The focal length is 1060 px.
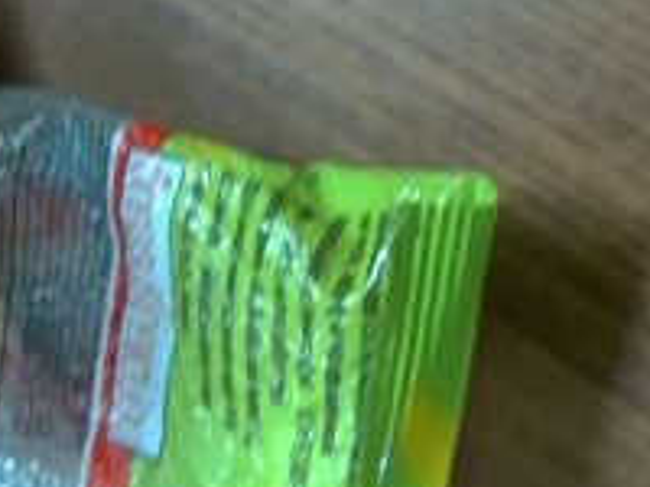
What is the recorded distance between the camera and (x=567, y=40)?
0.151m

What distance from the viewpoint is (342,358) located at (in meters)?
0.145

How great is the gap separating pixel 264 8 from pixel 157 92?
0.088ft

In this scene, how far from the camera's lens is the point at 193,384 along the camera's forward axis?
0.166m

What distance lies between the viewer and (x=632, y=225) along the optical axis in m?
0.151

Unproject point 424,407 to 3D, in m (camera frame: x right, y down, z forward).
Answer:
(0.014, 0.023, 0.149)

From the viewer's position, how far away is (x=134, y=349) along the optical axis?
0.173m

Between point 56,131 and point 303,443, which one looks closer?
point 303,443

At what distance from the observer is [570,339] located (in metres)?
0.159

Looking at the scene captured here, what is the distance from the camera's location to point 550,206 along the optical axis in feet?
0.514

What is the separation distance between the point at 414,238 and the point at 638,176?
3.6 centimetres

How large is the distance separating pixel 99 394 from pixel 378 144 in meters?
0.062

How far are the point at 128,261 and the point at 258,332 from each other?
2.9cm

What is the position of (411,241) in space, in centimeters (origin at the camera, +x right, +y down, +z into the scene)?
(1.2, 0.0, 13.9)

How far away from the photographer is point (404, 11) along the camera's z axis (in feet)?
0.532

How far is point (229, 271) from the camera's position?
6.14 inches

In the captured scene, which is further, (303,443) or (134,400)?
(134,400)

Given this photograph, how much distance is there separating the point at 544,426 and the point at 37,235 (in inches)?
3.49

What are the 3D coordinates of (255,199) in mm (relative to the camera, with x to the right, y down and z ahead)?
(-10, -7, 154)
